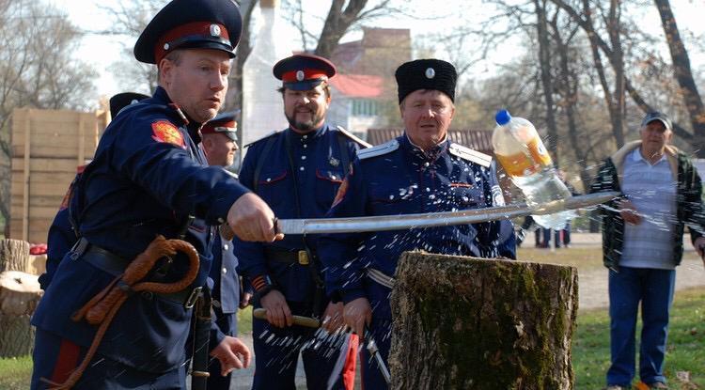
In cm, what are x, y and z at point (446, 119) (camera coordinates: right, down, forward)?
(49, -39, 512)

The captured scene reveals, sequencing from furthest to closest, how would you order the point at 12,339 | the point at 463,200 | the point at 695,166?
the point at 12,339
the point at 695,166
the point at 463,200

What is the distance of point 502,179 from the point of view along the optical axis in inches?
212

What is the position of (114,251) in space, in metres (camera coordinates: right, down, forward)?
(-0.85, 0.20, 3.50)

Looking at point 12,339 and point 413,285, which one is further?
point 12,339

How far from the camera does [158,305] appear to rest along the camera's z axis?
3572 mm

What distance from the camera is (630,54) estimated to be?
75.7 feet

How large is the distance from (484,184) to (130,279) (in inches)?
88.0

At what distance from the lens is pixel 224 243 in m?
5.89

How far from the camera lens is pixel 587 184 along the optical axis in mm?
6055

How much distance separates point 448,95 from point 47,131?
1184cm

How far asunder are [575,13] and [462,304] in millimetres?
22572

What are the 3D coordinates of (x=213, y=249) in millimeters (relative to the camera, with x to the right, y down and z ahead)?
(-810, 319, 5707)

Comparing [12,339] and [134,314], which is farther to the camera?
[12,339]

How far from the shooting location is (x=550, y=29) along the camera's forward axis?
28734 millimetres

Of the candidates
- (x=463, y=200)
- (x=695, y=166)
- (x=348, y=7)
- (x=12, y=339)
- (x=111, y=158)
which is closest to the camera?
(x=111, y=158)

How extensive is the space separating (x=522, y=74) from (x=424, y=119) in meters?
26.6

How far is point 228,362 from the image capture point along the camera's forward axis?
4.73 metres

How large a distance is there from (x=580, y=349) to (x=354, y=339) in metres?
5.14

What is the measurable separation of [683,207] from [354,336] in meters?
3.42

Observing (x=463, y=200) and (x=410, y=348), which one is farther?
(x=463, y=200)

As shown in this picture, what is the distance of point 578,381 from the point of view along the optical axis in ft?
27.7

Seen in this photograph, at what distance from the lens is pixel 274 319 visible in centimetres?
571
